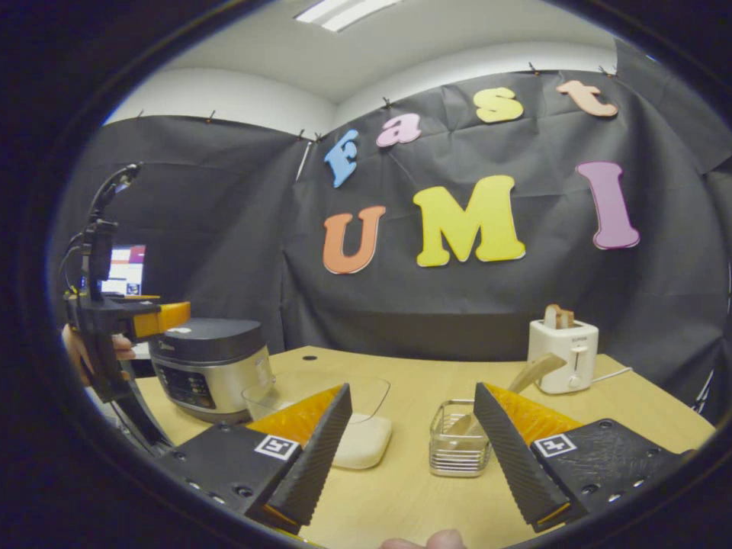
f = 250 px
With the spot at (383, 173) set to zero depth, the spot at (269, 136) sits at 0.26 m.
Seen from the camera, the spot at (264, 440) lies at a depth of 0.07 m.
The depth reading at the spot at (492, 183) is 0.68 m.
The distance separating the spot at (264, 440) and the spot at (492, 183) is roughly 0.85 m.
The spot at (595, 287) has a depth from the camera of 0.47 m.
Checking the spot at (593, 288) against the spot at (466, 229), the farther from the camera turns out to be the spot at (466, 229).
